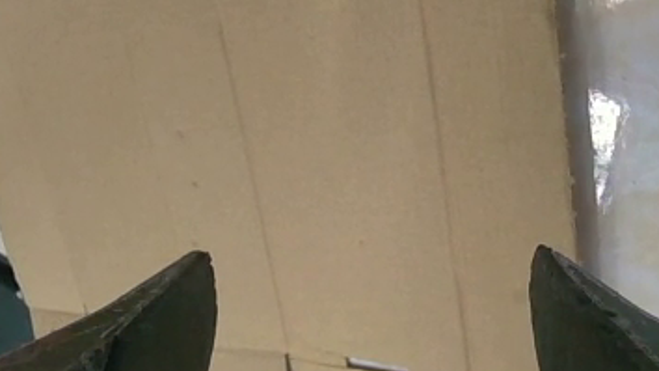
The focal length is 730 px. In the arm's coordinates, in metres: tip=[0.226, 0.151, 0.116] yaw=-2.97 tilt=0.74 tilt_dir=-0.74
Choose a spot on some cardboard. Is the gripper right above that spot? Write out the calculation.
Cardboard: at (304, 86)
Spot straight below the gripper: (537, 140)
Gap right in the image ≈ -0.092 m
Gap up in the image ≈ 0.008 m
Image right, in the arm's axes = (cos(yaw), sin(yaw)) = (cos(-2.97), sin(-2.97)) = (-0.985, -0.171)
Image up, in the arm's axes = (-sin(yaw), cos(yaw)) = (0.171, -0.985)
Move = gap right × image right + gap up × image up = -0.092 × (-0.985, -0.171) + 0.008 × (0.171, -0.985) = (0.092, 0.008) m
New position = tip + move = (0.226, 0.151) + (0.092, 0.008) = (0.318, 0.159) m
Length of the move = √(0.092² + 0.008²) = 0.092 m
Lined up (within 0.02 m)? 0.092 ≥ 0.02, so no
